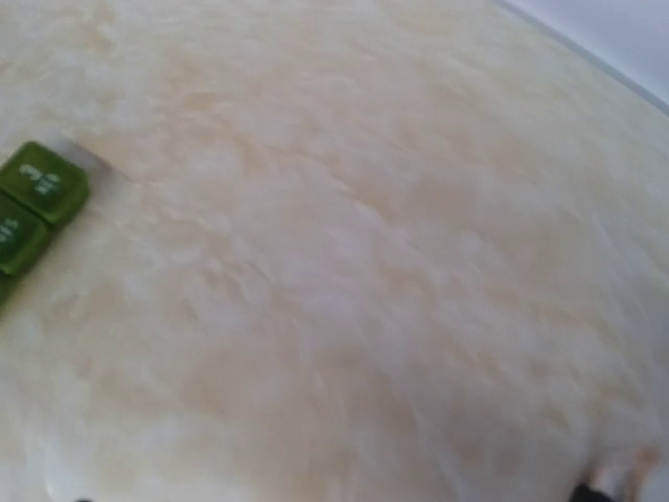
Prompt: The surface at (33, 28): less than 70 cm from camera? Return a boolean.
Response: true

Prompt: I need the depth offset of the surface at (276, 87) relative to the surface at (485, 335), please. Answer in centimeters. No need to be exact. Just the number.
Response: 4

Prompt: is the surface at (631, 438) closer than 10 cm to the camera
Return a boolean.
Response: false

Prompt: Which one's nearer, the surface at (512, 348) or the surface at (646, 108)?
Response: surface at (512, 348)

Prompt: What's the distance from my viewpoint to the surface at (339, 69), in centimeters? No need to be exact. Just the number.
Response: 31

